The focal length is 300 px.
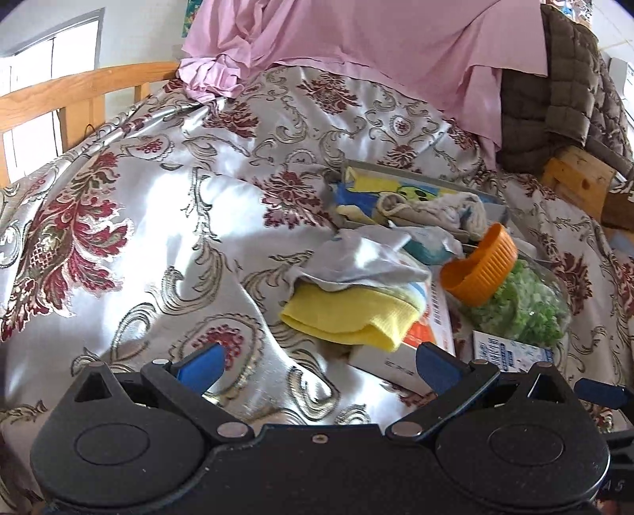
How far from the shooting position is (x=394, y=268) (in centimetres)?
22.6

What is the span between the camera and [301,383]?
18.6 cm

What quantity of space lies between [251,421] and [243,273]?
0.506 ft

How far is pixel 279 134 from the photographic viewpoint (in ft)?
1.777

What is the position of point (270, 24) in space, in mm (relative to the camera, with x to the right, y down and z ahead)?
(-173, -852, 735)

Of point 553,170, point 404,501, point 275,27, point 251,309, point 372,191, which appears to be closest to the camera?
point 404,501

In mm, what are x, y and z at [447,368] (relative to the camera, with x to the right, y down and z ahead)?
(50, 37, 105)

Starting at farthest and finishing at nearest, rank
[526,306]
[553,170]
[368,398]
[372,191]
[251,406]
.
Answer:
[553,170] → [372,191] → [526,306] → [368,398] → [251,406]

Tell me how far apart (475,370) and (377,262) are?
0.151m

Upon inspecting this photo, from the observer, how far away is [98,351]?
159 mm

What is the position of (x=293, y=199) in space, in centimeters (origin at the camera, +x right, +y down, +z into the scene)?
(-4.0, -10.8, 42.0)

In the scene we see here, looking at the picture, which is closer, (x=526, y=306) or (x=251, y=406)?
(x=251, y=406)

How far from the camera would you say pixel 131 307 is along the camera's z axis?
19.7cm

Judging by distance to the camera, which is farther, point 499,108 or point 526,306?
point 499,108

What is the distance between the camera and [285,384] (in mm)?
177

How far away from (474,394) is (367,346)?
0.484 ft

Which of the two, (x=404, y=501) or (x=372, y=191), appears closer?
(x=404, y=501)

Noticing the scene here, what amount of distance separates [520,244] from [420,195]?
0.232 meters

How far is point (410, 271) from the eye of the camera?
0.736 ft

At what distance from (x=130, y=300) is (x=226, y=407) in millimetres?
115

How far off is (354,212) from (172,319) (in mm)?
246

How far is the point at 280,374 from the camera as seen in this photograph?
7.12 inches

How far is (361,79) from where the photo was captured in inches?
26.77
